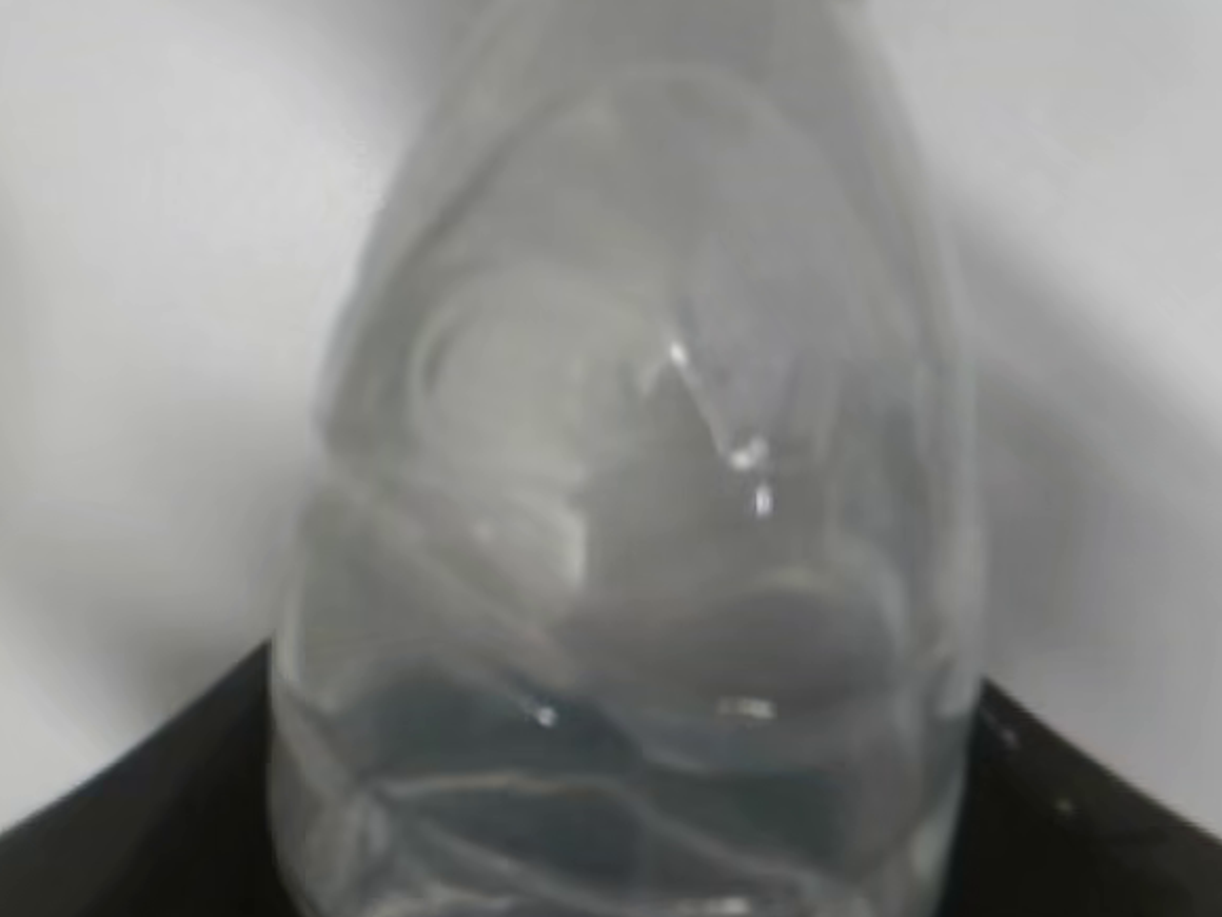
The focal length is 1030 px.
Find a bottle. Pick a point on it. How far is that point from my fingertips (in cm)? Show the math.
Where the fingertips would meet: pixel (595, 693), depth ≈ 12.0 cm
Bottle: pixel (540, 475), depth ≈ 11.1 cm
Forward = object depth − fingertip depth = 11.1 − 12.0 = -0.9 cm
Right of the fingertips ≈ -0.6 cm
Down from the fingertips ≈ -2.6 cm
Straight-line distance = √(forward² + right² + down²) = √((-0.9)² + (-0.6)² + (-2.6)²) = 2.8 cm
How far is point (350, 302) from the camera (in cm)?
11.2
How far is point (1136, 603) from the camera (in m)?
0.12
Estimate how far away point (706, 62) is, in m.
0.10
